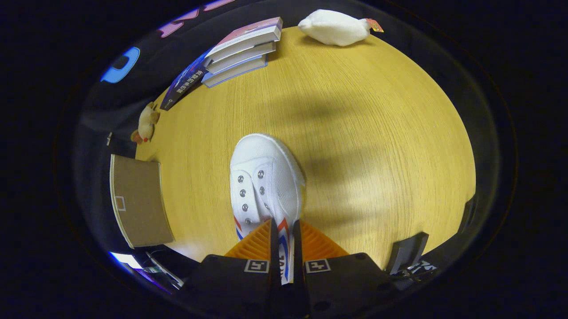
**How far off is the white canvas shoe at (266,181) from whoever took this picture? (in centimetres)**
I'd say 14.7 cm.

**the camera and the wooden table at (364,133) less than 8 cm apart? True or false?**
False.

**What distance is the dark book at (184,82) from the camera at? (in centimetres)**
About 26.0 cm.

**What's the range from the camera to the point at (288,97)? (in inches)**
Around 8.3 in.

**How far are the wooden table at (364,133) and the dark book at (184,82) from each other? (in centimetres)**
~45.5 cm

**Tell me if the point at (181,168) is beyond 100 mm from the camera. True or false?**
True.

